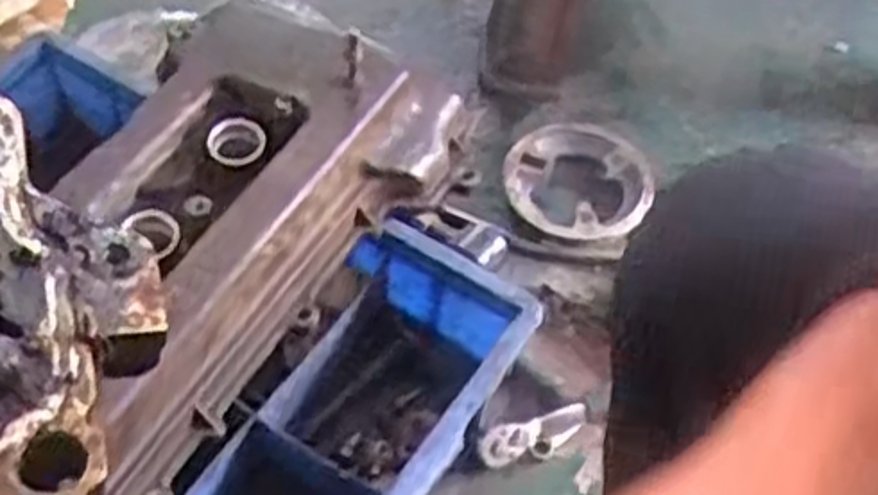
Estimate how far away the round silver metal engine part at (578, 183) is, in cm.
95.8
